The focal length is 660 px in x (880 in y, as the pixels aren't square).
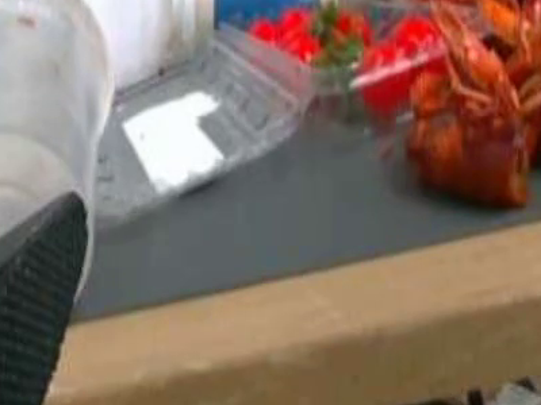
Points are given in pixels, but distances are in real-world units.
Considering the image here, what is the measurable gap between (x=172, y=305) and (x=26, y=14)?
0.378ft

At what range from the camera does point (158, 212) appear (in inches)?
11.05

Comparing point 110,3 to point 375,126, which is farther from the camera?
point 110,3

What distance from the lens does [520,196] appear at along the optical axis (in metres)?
0.22

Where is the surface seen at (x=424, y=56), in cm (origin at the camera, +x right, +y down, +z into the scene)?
(7.1, -5.0, 29.4)

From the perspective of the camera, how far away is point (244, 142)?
0.32m

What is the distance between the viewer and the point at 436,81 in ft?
0.86

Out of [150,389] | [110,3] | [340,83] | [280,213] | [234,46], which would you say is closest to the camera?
[150,389]

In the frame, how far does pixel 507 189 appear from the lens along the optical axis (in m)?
0.22

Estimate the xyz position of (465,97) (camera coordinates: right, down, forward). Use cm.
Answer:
(7.2, -2.8, 23.6)

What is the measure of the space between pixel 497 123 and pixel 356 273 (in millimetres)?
65

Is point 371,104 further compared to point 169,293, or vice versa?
point 371,104

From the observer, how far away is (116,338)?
0.691ft

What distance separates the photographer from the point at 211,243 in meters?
0.25

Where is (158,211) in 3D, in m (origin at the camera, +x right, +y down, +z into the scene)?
(-0.046, 0.003, 0.283)

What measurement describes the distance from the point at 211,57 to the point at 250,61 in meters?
0.09

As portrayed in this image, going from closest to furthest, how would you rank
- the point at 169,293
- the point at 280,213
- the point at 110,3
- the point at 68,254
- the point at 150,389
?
the point at 68,254, the point at 150,389, the point at 169,293, the point at 280,213, the point at 110,3

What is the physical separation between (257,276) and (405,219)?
0.06 m

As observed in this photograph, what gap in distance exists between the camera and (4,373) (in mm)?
91

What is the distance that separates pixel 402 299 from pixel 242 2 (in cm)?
30.7

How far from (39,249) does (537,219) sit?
0.17m

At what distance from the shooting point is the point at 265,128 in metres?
0.30

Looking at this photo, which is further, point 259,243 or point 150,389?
point 259,243
